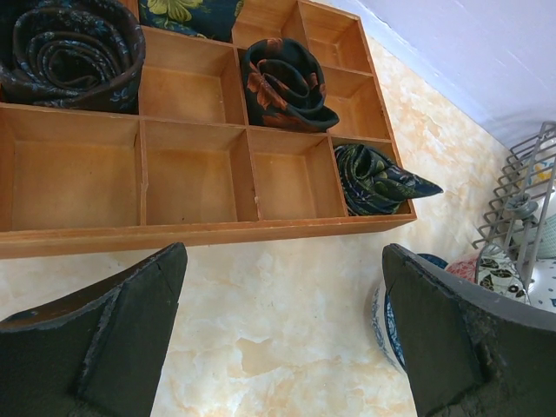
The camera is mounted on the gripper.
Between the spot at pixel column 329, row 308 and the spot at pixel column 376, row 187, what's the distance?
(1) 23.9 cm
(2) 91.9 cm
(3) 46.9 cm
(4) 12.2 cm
4
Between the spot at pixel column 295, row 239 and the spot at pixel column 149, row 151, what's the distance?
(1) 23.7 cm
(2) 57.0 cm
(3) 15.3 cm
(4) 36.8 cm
3
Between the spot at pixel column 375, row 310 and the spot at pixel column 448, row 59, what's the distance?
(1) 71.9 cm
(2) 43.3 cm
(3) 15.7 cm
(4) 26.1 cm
2
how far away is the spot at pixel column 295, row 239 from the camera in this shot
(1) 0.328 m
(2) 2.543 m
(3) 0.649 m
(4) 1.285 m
1
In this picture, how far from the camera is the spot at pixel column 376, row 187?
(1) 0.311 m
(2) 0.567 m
1
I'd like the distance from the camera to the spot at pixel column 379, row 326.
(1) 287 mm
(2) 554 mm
1
